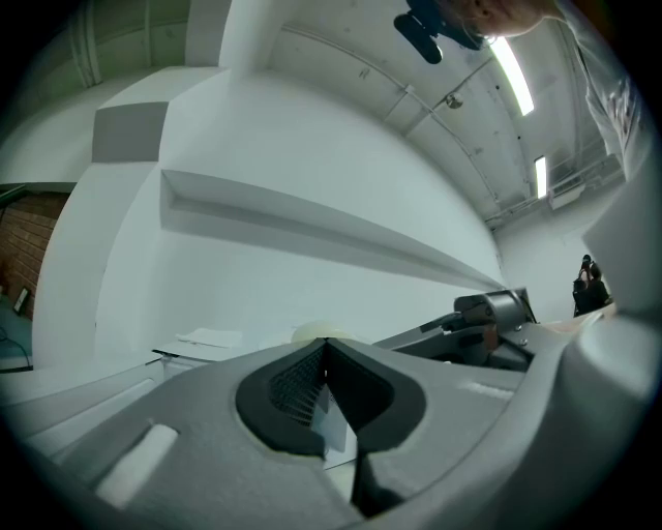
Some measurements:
Operator: Relative to the surface at [266, 152], how far back does the surface at [415, 321] sit in meters? Answer in a sentence.
Robot: The depth of the surface at [415, 321] exceeds that of the surface at [266, 152] by 0.302 m.
Operator: Relative to the surface at [327, 342], how far back does the surface at [303, 257] sit in meters? Answer in a sentence.
Robot: The depth of the surface at [303, 257] exceeds that of the surface at [327, 342] by 0.542 m.
Operator: Relative to the surface at [426, 232], how far back does the surface at [418, 172] sit in meters? Answer in a sentence.
Robot: The depth of the surface at [418, 172] exceeds that of the surface at [426, 232] by 0.329 m.
Operator: Distance of the surface at [216, 156] from the lens in meters? Answer in a sentence.
Robot: The distance between the lens and the surface at [216, 156] is 0.428 m.
